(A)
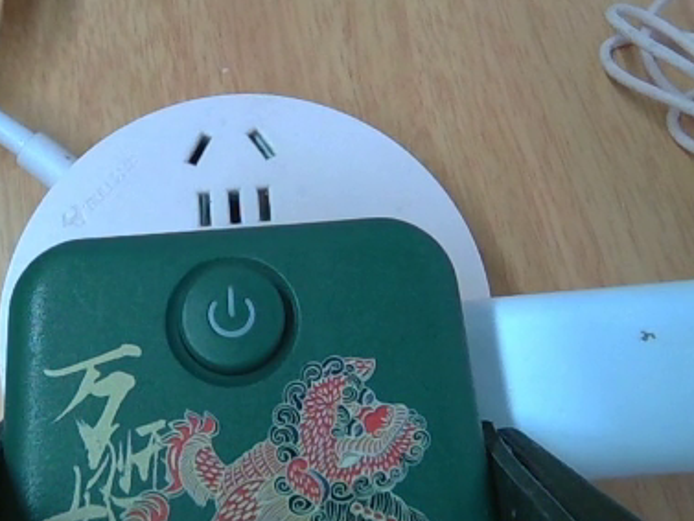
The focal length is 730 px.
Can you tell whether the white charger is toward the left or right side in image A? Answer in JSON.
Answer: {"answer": "right"}
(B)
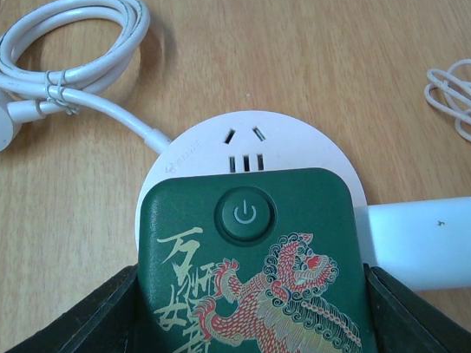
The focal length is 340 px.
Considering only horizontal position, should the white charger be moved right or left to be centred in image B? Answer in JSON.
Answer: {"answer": "left"}
